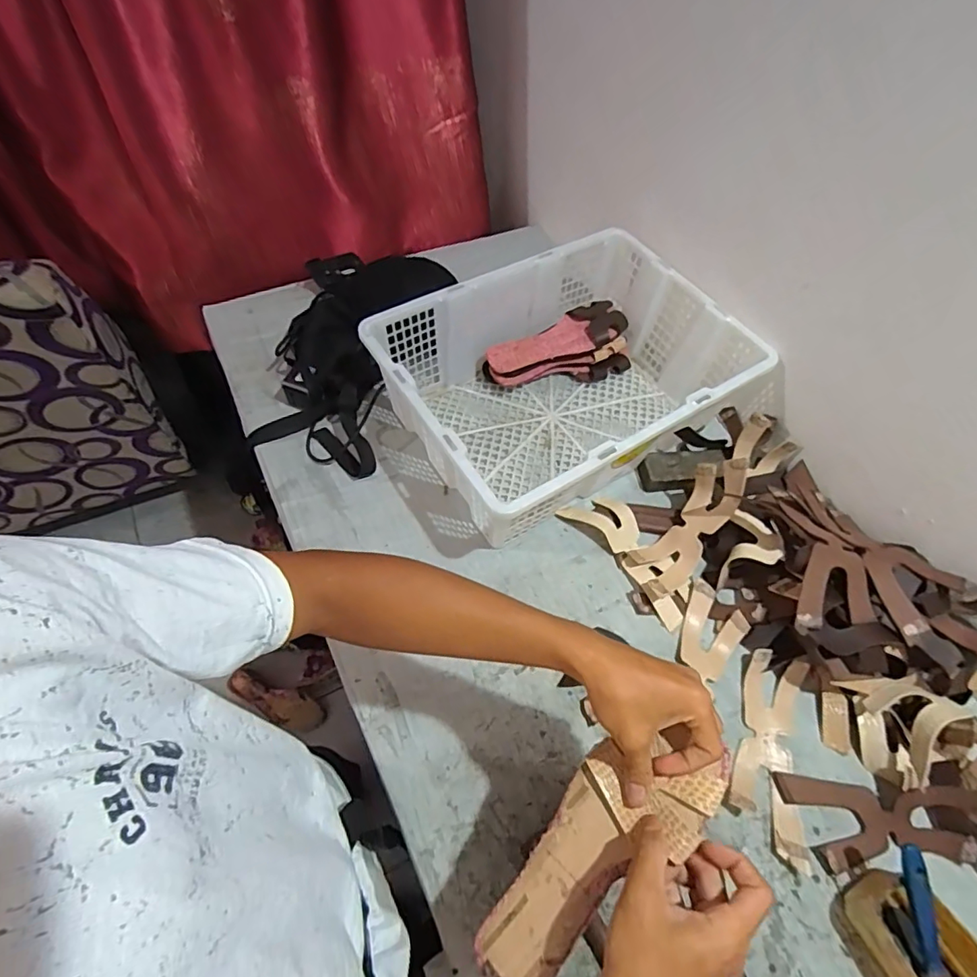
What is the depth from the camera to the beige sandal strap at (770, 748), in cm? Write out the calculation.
Edges: (798, 659), (801, 873)
True size parallel to the image plane ≈ 24.8 cm
Size in the image = √((801 − 798)² + (873 − 659)²) = 214 px
Focal length ≈ 530 px
Distance from the camera = focal length × true size ÷ size in the image = 530 × 24.8 ÷ 214 = 61.4 cm
